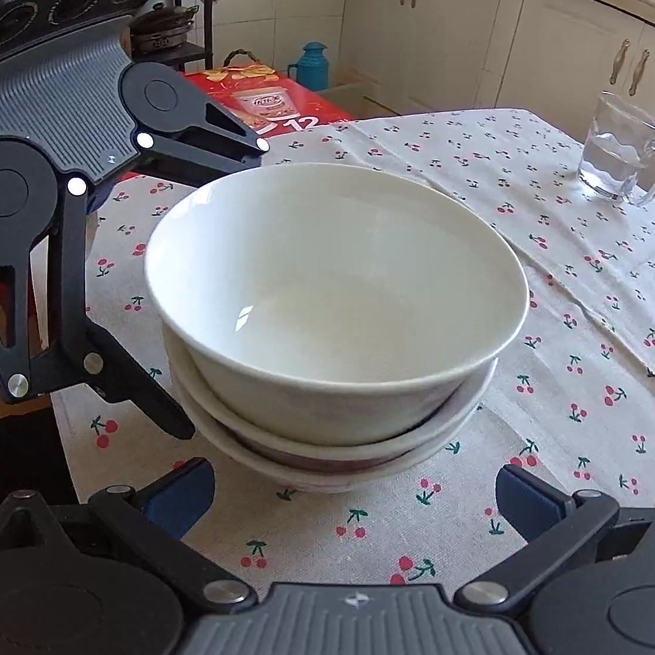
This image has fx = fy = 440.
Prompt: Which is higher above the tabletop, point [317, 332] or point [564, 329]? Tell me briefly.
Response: It's point [317, 332].

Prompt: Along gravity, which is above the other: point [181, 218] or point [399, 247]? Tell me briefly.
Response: Point [181, 218] is higher.

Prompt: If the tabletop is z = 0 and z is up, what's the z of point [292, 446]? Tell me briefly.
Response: Its height is 6.3 centimetres.

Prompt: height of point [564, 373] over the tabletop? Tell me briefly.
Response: It's 0.0 centimetres up.

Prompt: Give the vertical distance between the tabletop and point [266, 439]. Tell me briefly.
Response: Its height is 6.4 centimetres.

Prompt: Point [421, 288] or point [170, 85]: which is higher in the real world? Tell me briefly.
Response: It's point [170, 85].

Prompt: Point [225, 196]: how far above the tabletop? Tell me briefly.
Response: Its height is 8.4 centimetres.

